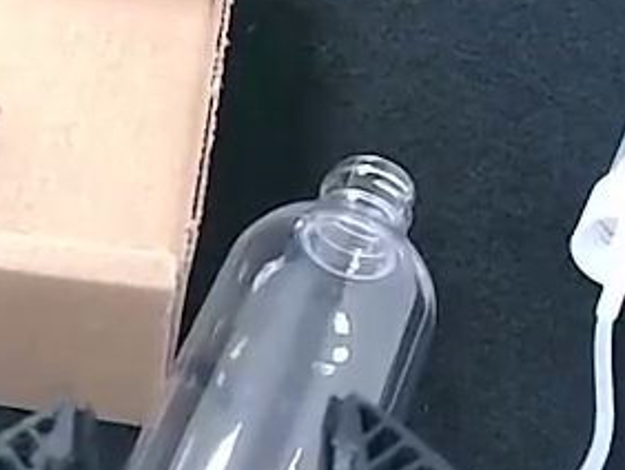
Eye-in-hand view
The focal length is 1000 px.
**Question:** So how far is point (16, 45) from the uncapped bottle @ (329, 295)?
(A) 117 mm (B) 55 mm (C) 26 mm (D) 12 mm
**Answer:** A

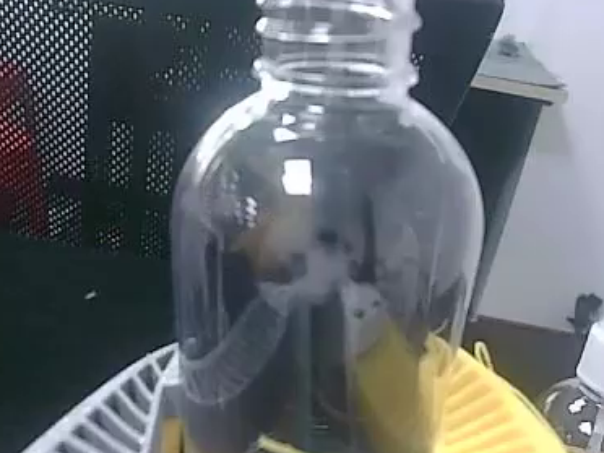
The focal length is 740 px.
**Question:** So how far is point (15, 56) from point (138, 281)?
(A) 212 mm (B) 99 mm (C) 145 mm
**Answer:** C

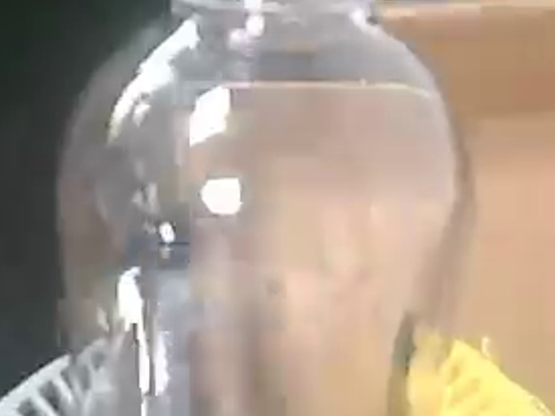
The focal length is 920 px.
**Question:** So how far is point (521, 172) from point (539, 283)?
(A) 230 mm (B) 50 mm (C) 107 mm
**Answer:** B

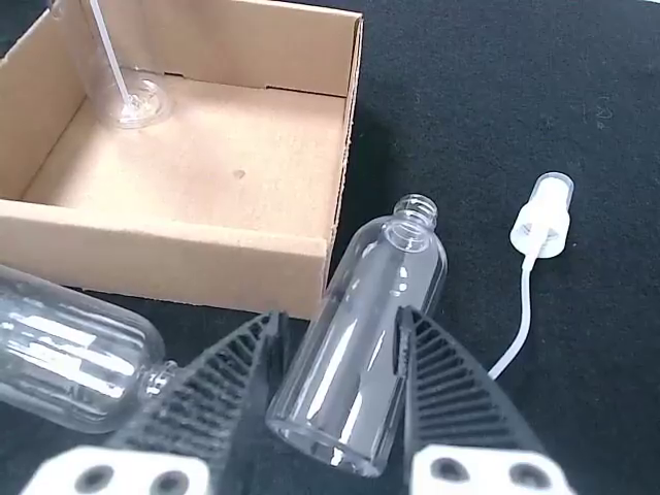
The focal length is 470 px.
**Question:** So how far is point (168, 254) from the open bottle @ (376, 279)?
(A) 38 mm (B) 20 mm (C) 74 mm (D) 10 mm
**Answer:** C

